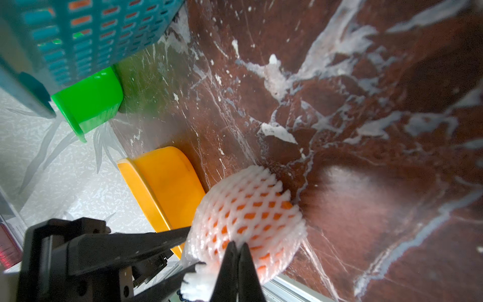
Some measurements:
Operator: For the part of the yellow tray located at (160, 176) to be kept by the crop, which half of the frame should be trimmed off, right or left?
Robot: Right.
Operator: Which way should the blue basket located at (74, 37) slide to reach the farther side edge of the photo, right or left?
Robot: Right.
